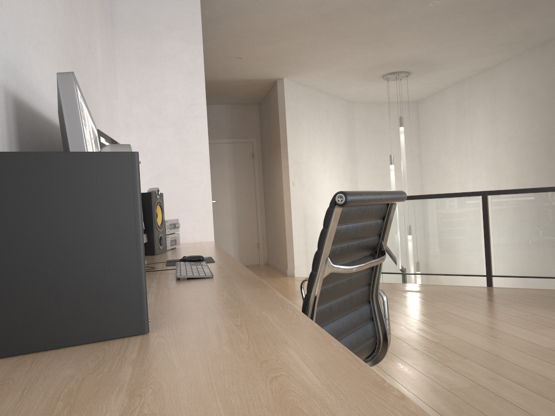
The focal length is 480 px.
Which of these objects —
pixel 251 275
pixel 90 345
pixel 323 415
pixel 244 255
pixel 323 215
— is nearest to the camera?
pixel 323 415

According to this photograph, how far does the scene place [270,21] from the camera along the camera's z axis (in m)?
4.51

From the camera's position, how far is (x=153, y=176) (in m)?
3.26

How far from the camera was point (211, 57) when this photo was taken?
5.44 meters

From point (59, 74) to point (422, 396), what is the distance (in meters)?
2.13

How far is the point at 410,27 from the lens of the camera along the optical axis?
16.0 ft

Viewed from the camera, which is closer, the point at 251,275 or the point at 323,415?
the point at 323,415

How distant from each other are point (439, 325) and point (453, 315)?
341mm

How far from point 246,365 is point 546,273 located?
4.90m

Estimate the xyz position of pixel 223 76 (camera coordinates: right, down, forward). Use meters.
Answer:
(-0.70, -1.71, 6.24)

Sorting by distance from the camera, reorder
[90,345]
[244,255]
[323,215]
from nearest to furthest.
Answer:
[90,345]
[323,215]
[244,255]

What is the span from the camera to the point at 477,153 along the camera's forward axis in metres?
7.01

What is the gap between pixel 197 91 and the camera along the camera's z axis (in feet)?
10.9

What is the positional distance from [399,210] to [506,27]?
2.22 meters

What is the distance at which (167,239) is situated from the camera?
271 cm

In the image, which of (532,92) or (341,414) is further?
(532,92)

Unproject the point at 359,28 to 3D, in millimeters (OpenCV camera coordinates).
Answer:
(820, -1800, 4830)

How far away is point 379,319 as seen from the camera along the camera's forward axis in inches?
63.7

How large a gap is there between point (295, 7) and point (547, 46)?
331cm

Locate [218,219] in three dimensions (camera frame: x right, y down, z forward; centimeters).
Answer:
(-98, 18, 791)

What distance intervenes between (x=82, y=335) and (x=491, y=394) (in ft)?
7.03

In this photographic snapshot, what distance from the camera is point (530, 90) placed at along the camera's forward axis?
5910 millimetres
